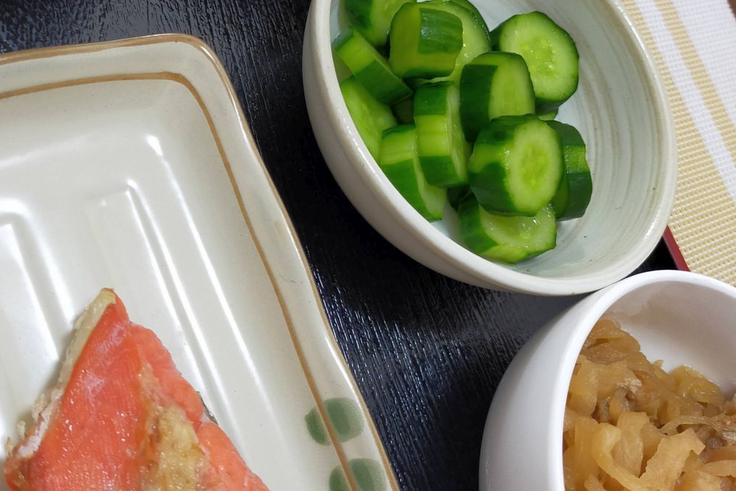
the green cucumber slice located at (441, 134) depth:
326 millimetres
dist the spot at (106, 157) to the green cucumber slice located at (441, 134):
84 millimetres
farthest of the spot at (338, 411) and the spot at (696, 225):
the spot at (696, 225)
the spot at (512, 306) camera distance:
349 millimetres
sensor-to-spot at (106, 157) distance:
315 millimetres
